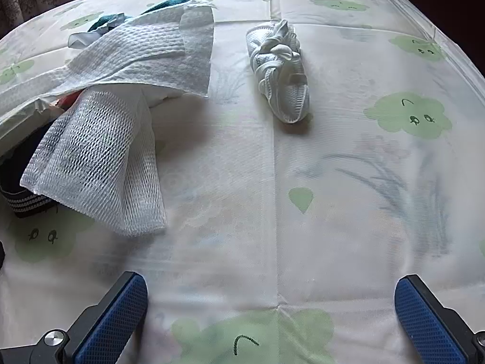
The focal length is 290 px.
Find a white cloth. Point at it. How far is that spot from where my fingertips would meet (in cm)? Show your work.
Where the fingertips would meet: pixel (272, 271), depth ≈ 12.9 cm
White cloth: pixel (273, 44), depth ≈ 16.7 cm
Forward = object depth − fingertip depth = 16.7 − 12.9 = 3.8 cm
Right of the fingertips ≈ 0.1 cm
Down from the fingertips ≈ -12.7 cm
Straight-line distance = √(forward² + right² + down²) = √(3.8² + 0.1² + (-12.7)²) = 13.3 cm
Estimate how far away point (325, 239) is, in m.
0.123
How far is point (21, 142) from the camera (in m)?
0.123
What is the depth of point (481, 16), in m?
0.466
